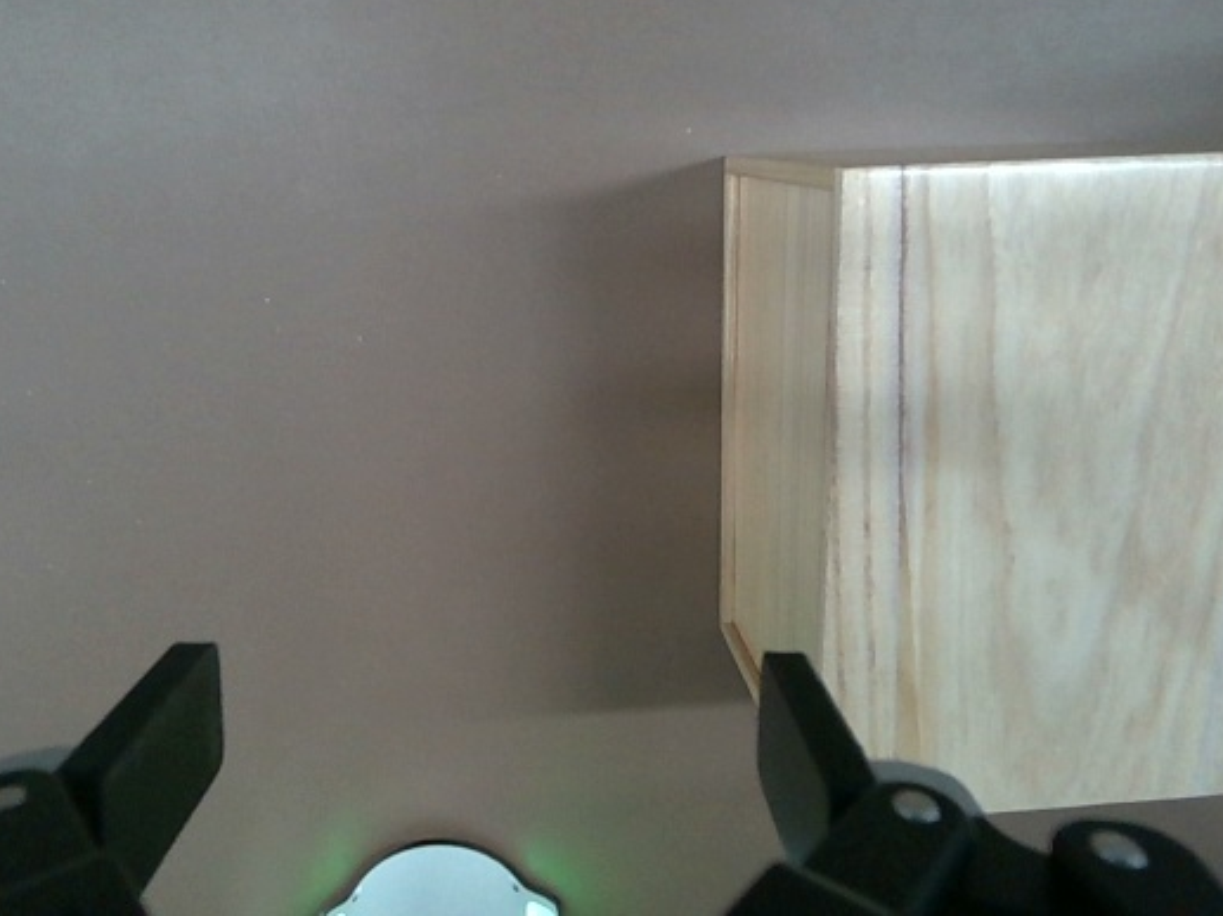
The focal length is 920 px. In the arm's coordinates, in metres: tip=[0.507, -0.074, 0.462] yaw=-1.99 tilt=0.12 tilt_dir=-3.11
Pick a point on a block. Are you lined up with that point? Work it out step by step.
Block: pixel (1011, 377)
Spot straight below the gripper: (497, 316)
Gap right in the picture ~ 0.240 m
Gap up in the picture ~ -0.003 m
Picture right, in the arm's axes = (cos(yaw), sin(yaw)) = (cos(-1.99), sin(-1.99)) = (-0.407, -0.913)
Picture up, in the arm's axes = (-sin(yaw), cos(yaw)) = (0.913, -0.407)
Move = gap right * picture right + gap up * picture up = 0.240 * (-0.407, -0.913) + (-0.003) * (0.913, -0.407) = (-0.100, -0.218) m
New position = tip + move = (0.507, -0.074) + (-0.100, -0.218) = (0.407, -0.292) m
Length of the move = sqrt((-0.100)**2 + (-0.218)**2) = 0.240 m
Lined up (within 0.02 m)? 0.240 >= 0.02, so no
